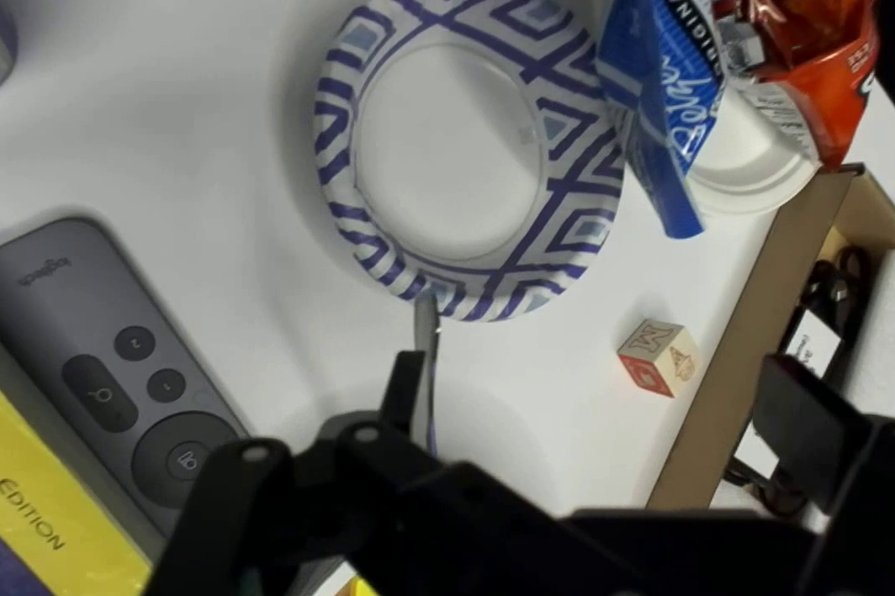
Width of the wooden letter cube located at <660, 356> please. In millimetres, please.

I'd put it at 41 mm.

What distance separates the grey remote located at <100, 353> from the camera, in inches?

It's 8.7 in away.

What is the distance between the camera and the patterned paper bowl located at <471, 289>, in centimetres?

Approximately 26.8 cm.

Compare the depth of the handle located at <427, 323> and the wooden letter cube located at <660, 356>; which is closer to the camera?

The handle, by the look of it.

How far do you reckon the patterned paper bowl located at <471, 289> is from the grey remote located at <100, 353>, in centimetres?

Close to 14.3 cm.

